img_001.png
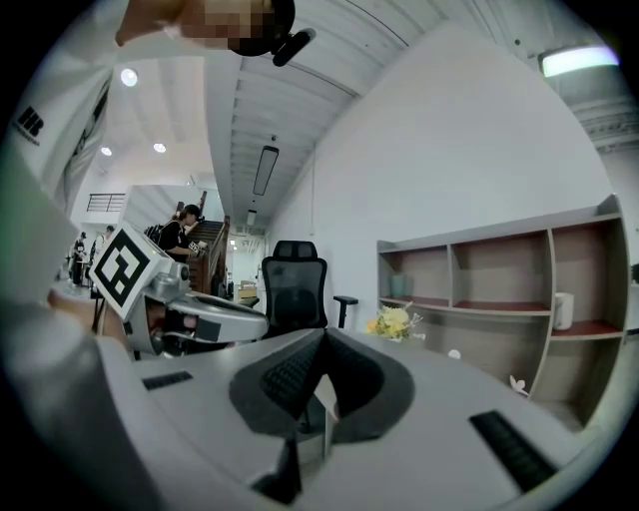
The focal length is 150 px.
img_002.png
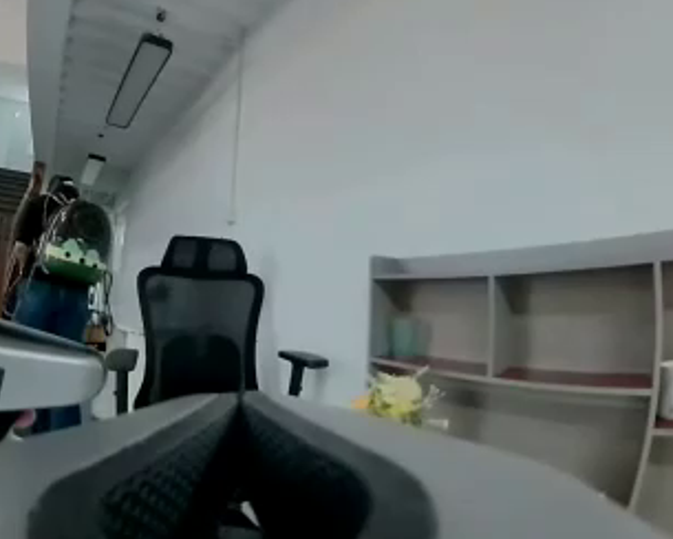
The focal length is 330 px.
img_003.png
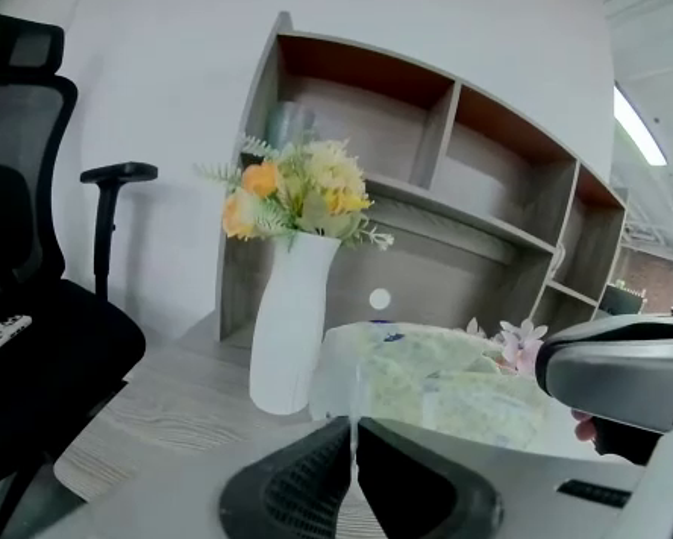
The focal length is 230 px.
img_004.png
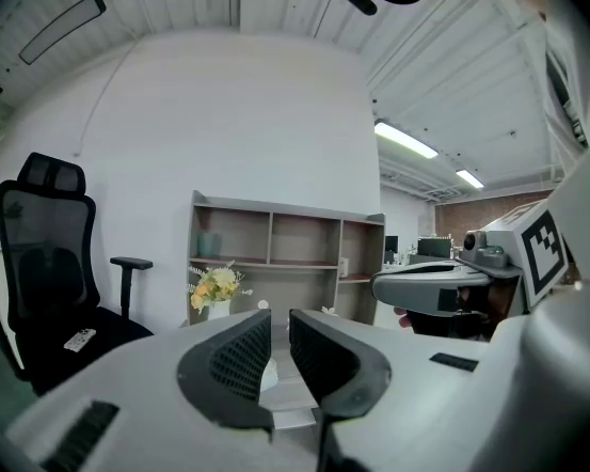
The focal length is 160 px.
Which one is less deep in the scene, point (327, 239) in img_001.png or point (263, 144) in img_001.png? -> point (327, 239) in img_001.png
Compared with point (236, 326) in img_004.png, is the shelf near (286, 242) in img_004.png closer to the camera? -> No
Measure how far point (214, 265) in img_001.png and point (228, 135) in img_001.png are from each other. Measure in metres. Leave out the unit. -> 2.40
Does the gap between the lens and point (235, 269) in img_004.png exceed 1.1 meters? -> No
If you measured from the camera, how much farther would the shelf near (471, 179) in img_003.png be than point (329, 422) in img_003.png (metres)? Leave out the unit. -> 0.38
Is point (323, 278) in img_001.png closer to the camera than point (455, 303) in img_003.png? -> No
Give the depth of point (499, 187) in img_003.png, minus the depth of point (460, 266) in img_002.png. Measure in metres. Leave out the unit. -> -0.41
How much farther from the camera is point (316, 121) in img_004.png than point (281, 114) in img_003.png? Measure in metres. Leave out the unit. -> 0.44
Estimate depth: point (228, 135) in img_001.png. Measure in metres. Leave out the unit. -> 1.46
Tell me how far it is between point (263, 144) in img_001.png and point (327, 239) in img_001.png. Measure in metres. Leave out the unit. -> 1.77
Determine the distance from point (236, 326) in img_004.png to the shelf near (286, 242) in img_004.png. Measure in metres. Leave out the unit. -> 0.69
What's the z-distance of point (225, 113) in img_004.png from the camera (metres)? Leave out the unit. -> 0.69
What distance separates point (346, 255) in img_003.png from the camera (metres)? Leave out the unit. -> 0.51
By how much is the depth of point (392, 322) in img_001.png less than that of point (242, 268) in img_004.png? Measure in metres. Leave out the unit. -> 0.28
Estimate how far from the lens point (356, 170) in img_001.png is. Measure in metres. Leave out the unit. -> 1.06
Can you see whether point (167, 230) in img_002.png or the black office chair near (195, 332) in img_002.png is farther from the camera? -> point (167, 230) in img_002.png
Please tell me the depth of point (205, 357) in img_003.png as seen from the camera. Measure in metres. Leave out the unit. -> 0.35
